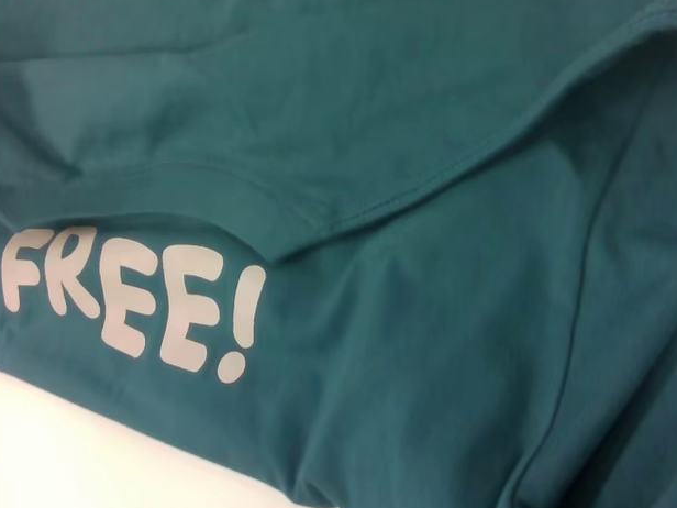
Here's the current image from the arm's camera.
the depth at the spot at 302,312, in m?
0.267 m
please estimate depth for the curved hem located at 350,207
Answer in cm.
26.3 cm
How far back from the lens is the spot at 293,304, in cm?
26.9 cm
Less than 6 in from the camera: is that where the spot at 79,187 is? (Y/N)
N
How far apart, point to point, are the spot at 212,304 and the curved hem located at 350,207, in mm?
78 mm
